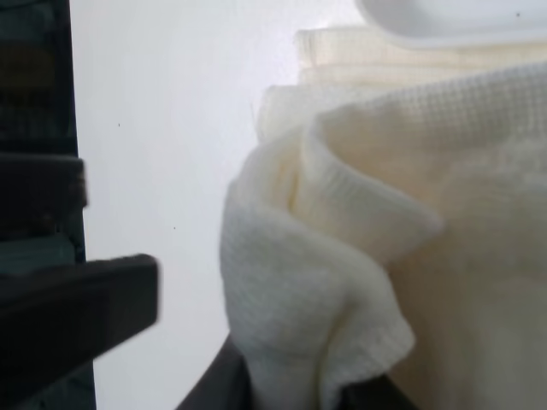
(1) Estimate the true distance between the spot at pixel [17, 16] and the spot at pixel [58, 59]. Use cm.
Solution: About 24.5 cm apart.
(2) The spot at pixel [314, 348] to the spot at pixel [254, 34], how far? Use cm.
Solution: I get 16.4 cm.
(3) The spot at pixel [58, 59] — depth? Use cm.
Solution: Somewhere near 191.8 cm.
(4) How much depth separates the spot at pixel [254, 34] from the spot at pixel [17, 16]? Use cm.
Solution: It's 174.4 cm farther away.
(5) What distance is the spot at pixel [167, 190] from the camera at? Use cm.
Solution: Its depth is about 31.3 cm.
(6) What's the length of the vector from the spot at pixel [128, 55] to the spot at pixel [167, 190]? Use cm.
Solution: Around 9.4 cm, point to point.
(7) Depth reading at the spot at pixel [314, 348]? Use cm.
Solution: 8.0 cm, roughly.
